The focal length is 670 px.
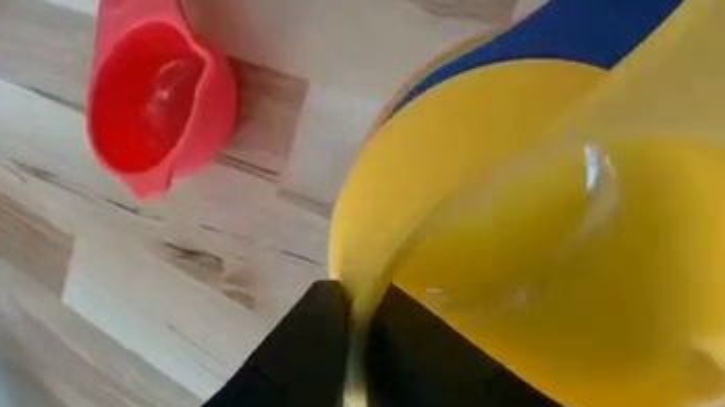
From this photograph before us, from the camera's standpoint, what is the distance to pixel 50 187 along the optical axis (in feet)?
1.02

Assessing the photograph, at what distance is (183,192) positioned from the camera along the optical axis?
26.8 cm

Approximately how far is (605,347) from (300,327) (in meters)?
0.07

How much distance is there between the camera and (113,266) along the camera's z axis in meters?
0.29

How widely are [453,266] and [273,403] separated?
6.5 centimetres

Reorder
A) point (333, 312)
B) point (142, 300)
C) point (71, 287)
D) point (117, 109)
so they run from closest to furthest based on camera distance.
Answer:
point (333, 312), point (117, 109), point (142, 300), point (71, 287)

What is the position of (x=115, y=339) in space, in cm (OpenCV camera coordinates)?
(-11.0, 6.0, 28.9)

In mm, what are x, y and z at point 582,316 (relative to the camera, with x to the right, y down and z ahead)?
(40, 21, 128)

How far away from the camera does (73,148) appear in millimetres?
302

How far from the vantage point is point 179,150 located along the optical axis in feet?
0.73

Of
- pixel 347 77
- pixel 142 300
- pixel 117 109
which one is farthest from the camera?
pixel 142 300

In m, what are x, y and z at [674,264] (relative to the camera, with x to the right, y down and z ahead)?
(0.054, 0.011, 0.124)

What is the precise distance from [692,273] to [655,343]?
1.4 centimetres

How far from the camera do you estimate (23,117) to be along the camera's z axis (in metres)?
0.32

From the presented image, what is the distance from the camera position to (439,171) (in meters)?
0.10

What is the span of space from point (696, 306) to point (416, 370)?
7.1cm

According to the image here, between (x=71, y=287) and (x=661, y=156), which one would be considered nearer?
(x=661, y=156)

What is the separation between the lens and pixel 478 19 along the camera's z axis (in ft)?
0.69

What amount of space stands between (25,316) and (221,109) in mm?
172

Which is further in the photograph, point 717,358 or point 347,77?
point 347,77

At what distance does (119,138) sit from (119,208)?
49 mm

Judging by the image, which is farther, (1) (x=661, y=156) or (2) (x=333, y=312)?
(1) (x=661, y=156)

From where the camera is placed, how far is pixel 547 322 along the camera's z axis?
130 mm
